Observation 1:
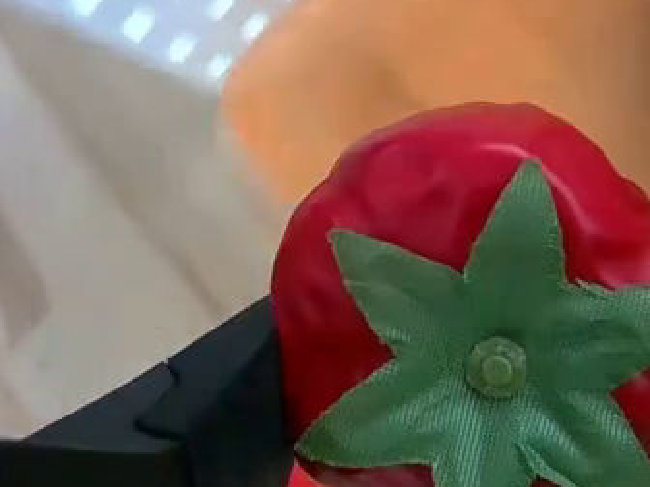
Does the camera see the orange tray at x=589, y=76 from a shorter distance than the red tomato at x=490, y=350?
no

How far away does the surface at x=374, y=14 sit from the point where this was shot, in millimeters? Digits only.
237

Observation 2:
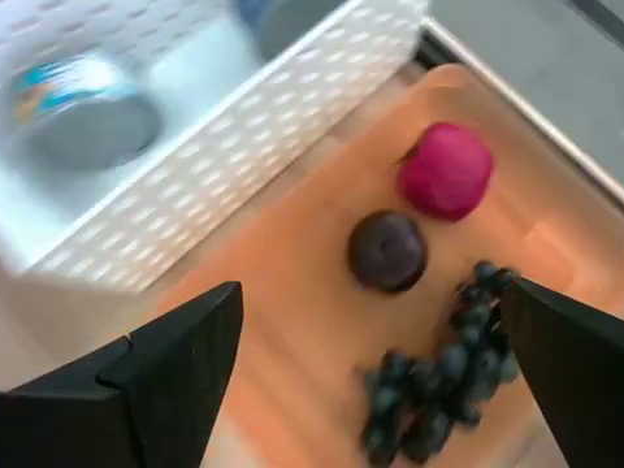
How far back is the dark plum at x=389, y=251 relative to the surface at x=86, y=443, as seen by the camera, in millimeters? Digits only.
212

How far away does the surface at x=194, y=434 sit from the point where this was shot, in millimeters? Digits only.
80

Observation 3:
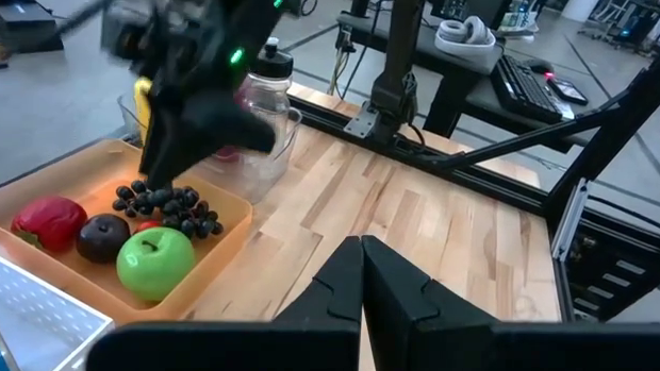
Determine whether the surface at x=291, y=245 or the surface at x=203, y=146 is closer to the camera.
surface at x=203, y=146

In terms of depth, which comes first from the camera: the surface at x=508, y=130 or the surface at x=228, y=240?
surface at x=228, y=240

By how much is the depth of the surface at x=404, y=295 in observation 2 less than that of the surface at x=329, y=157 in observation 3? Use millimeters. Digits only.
390

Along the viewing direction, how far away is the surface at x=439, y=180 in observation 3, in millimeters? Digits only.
709

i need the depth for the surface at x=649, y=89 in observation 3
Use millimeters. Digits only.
506

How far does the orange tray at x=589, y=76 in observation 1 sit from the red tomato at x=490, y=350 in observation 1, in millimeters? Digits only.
167

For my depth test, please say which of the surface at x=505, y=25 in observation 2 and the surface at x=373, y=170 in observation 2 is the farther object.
surface at x=505, y=25 in observation 2

